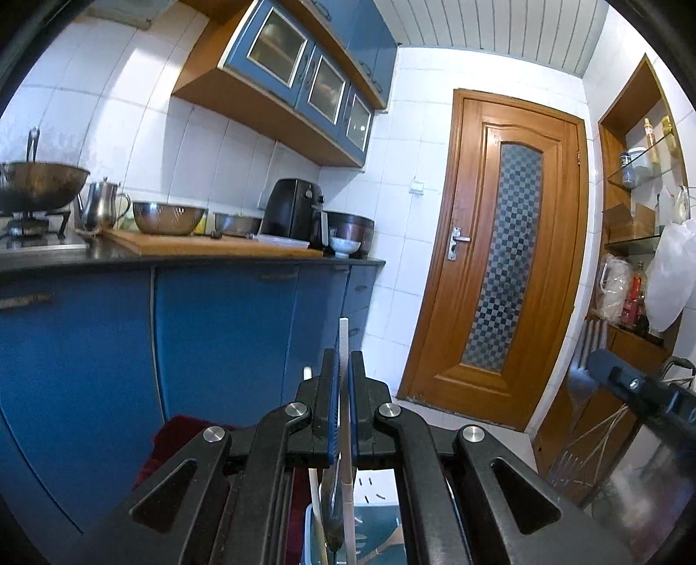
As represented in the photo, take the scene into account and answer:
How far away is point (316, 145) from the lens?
120.9 cm

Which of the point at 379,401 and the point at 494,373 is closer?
the point at 379,401

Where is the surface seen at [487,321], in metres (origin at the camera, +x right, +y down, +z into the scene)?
(0.781, 0.179, 1.323)

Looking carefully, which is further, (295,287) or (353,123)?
(353,123)

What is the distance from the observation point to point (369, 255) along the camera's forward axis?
156.8 centimetres

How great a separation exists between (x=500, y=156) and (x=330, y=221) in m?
1.039

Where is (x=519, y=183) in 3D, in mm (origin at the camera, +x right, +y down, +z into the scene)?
(958, -587, 1168)

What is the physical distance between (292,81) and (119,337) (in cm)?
98.8

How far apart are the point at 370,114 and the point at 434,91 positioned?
0.456 m

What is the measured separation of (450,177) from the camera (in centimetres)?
132.3

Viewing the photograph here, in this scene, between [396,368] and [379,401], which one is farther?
[396,368]

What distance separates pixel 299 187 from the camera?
1041 mm

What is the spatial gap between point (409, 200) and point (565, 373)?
1.337m

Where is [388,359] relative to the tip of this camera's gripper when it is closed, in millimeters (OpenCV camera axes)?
(258, 393, 1448)

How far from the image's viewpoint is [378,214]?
1523 millimetres

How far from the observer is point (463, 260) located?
1344 millimetres

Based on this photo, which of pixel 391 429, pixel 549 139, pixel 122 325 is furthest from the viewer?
pixel 549 139

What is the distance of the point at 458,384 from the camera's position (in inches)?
55.05

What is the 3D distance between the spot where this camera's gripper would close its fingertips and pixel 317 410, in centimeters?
5.0

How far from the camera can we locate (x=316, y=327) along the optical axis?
1.017 m

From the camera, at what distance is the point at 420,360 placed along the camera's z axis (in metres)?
1.491

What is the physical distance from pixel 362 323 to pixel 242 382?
37.17 inches

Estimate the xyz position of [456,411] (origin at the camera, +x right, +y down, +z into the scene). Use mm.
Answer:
(672, 745, 1406)

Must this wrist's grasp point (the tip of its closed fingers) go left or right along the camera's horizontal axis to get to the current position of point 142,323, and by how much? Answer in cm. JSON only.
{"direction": "left", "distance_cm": 36.9}

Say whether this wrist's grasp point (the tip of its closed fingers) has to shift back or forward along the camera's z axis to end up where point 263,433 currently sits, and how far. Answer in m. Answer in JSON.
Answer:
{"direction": "back", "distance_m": 0.062}

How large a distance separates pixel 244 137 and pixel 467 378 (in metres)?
1.727

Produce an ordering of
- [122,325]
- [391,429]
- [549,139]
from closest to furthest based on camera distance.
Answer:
[391,429] → [122,325] → [549,139]
